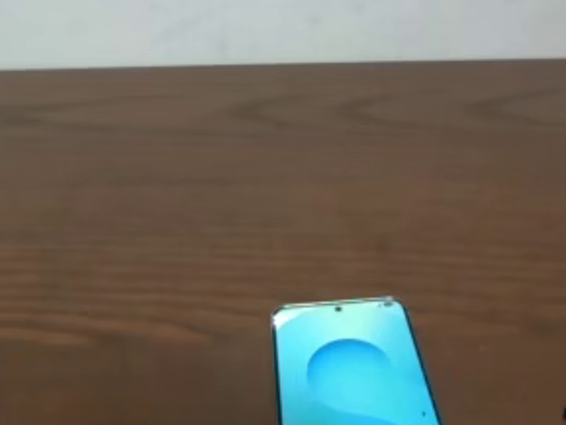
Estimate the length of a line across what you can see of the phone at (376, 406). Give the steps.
True span ≈ 6.7 cm
Edge pixels: (278, 413), (433, 402)
Apparent span = √((433 - 278)² + (413 - 402)²) = 155 px
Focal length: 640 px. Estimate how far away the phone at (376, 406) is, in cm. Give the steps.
Depth = focal length × true span / apparent span = 640 × 6.7 / 155 = 27.7 cm
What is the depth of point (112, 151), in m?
0.479
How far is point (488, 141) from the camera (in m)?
0.484
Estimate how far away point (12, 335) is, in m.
0.324
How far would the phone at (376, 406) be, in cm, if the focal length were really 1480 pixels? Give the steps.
Depth = focal length × true span / apparent span = 1480 × 6.7 / 155 = 64.0 cm
